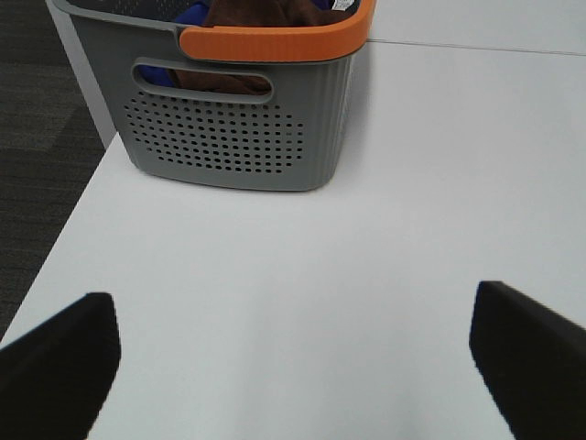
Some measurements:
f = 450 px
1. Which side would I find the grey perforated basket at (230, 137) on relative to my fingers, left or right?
left
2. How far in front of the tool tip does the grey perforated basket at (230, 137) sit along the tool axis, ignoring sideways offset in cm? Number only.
31.7
